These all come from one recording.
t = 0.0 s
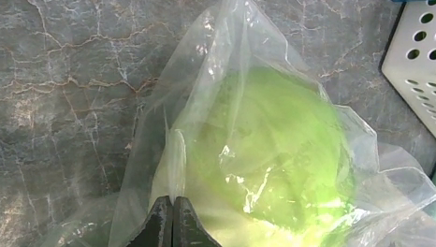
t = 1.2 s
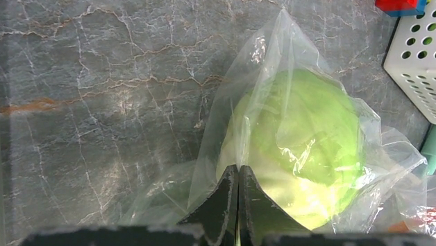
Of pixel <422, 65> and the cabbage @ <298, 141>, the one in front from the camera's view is the cabbage @ <298, 141>.
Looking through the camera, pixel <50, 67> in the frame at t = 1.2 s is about 14.6 cm away.
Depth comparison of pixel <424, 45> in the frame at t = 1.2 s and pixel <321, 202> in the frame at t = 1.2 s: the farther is pixel <424, 45> in the frame at t = 1.2 s.
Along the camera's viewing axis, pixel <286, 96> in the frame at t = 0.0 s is 17.8 cm out.
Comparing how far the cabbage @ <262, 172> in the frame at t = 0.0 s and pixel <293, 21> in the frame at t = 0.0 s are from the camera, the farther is pixel <293, 21> in the frame at t = 0.0 s.
